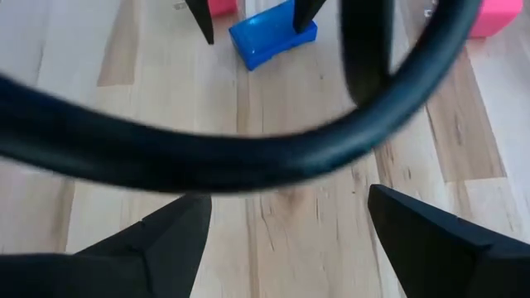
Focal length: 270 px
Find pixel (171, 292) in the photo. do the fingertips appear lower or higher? higher
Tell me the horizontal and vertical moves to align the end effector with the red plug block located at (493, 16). right 15.1 centimeters, up 7.9 centimeters
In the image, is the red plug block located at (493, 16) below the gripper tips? no
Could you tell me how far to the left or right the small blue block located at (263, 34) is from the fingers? left 1.6 centimeters
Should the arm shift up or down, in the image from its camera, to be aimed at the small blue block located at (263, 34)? up
